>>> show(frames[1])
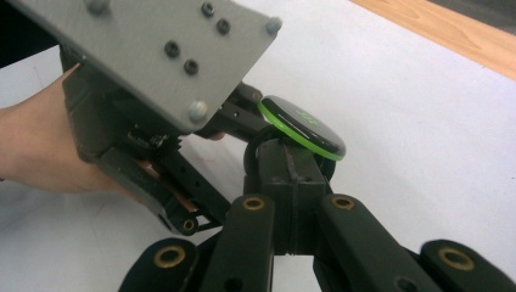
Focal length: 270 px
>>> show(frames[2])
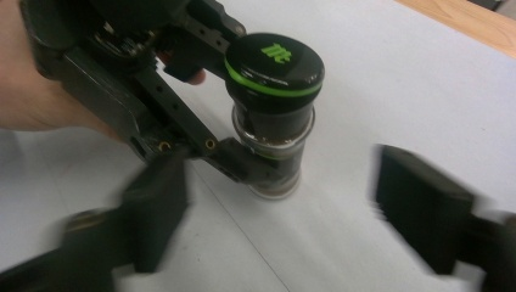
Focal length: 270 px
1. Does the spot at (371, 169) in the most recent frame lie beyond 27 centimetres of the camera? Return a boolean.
false
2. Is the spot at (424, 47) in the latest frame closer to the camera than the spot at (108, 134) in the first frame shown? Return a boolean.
false
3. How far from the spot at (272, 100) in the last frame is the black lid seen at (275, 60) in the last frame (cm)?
1.7 centimetres
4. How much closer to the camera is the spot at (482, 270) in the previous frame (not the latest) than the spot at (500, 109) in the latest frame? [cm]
16.1 centimetres
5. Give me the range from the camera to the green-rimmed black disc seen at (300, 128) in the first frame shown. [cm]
11.8 centimetres
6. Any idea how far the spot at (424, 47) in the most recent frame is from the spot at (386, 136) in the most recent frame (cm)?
12.4 centimetres
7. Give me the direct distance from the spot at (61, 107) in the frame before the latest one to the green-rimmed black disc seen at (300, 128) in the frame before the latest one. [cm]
11.5 centimetres
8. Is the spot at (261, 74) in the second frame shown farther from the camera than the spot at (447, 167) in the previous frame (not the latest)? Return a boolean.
false
